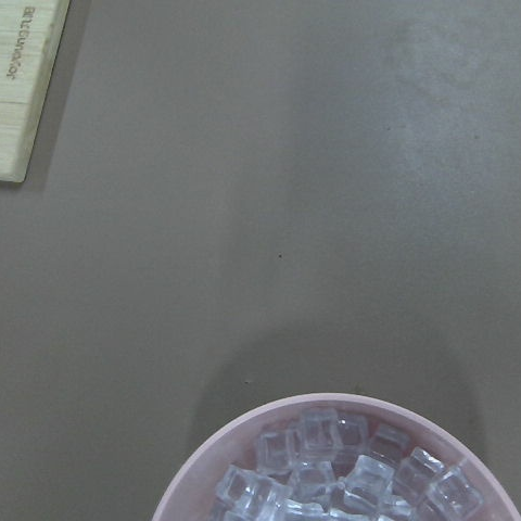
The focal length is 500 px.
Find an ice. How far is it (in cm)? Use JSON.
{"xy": [417, 469], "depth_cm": 28.7}
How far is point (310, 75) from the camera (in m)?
0.411
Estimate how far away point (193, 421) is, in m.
0.364
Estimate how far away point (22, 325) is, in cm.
39.8
